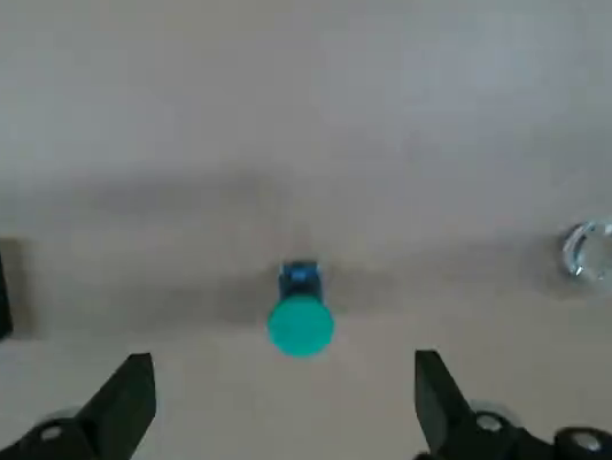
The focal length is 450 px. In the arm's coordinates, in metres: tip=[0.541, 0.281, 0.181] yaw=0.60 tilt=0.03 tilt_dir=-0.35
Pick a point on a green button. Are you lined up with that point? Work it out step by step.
Green button: at (300, 323)
Spot straight below the gripper: (298, 240)
Offset right in the image ≈ 0.003 m
Offset up in the image ≈ -0.033 m
Image right, in the arm's axes = (cos(yaw), sin(yaw)) = (cos(0.60), sin(0.60)) = (0.825, 0.565)
Image up, in the arm's axes = (-sin(yaw), cos(yaw)) = (-0.565, 0.825)
Move = offset right × image right + offset up × image up = 0.003 × (0.825, 0.565) + (-0.033) × (-0.565, 0.825) = (0.021, -0.026) m
Goal = tip + move = (0.541, 0.281) + (0.021, -0.026) = (0.562, 0.255) m
Distance to move = √(0.021² + (-0.026)²) = 0.033 m
Lined up (within 0.02 m)? 0.033 ≥ 0.02, so no
